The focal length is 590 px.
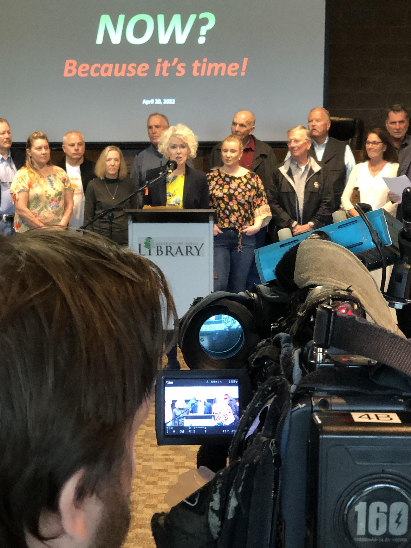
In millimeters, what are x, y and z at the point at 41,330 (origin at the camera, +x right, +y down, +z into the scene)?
(-100, 35, 359)

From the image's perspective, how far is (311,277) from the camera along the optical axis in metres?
0.81

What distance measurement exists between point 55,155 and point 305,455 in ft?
21.3

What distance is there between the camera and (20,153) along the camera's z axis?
460 centimetres

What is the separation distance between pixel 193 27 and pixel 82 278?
18.5ft

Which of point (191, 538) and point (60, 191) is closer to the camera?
point (191, 538)

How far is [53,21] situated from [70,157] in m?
1.99

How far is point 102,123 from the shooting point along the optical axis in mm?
5820

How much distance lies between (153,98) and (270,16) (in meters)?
1.35

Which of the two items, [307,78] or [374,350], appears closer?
[374,350]

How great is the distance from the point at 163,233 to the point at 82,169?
1.47 m

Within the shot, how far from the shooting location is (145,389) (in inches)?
17.1

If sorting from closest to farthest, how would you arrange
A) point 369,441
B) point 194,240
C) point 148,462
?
point 369,441
point 148,462
point 194,240

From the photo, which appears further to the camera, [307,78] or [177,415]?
[307,78]

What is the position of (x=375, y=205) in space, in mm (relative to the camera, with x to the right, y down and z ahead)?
(1163, -467, 4008)

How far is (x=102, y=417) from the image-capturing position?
0.39 meters

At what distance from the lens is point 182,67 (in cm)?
561

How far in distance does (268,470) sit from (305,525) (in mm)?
77

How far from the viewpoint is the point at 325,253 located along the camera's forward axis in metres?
0.83

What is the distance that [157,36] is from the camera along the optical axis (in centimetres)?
556

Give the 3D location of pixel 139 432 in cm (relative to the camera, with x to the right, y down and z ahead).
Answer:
(-28, 68, 253)

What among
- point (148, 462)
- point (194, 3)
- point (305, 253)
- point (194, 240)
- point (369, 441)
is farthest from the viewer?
point (194, 3)

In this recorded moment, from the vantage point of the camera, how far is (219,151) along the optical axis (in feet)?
14.9
